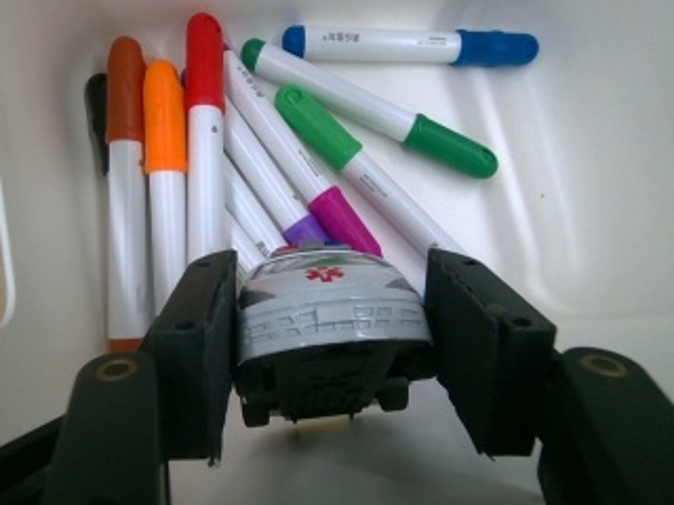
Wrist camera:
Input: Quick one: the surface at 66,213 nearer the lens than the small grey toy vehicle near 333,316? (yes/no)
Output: No
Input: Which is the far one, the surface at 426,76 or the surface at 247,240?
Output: The surface at 426,76
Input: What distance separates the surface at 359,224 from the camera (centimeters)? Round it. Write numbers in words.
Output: Twenty-one centimetres
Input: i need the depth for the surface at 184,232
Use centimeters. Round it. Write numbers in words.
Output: Eighteen centimetres
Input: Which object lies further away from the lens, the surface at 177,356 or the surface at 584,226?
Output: The surface at 584,226
